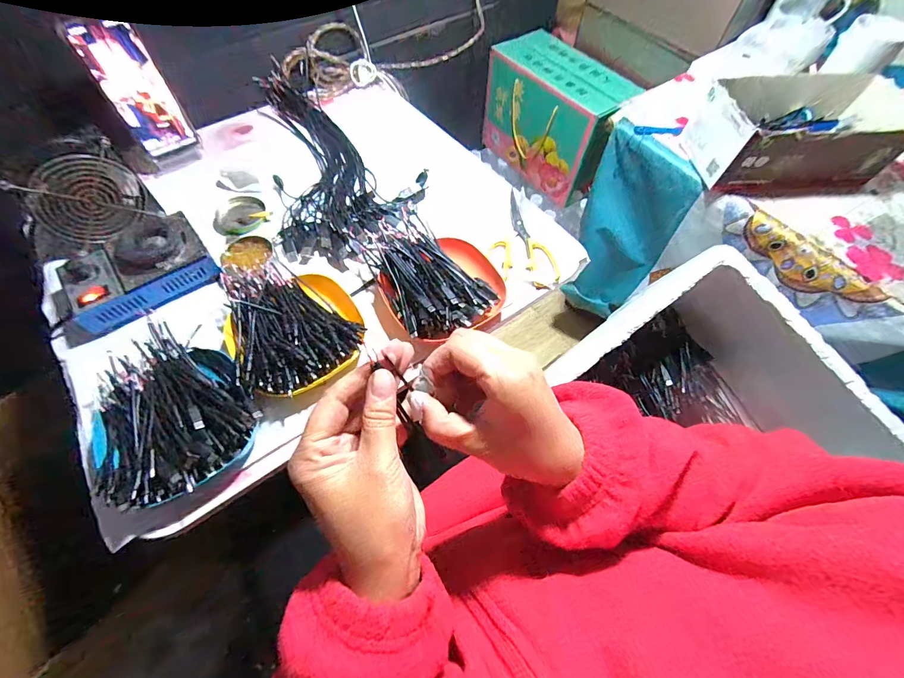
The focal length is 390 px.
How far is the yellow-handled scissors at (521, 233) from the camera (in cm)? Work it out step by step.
Opposite edges: (509, 197), (560, 281)
Physical size across the view ~ 13.4 cm
Apparent size = sqrt((560 - 509)**2 + (281 - 197)**2) = 98 px
Distance from the camera = focal length * physical size / apparent size = 390 * 13.4 / 98 = 53.3 cm
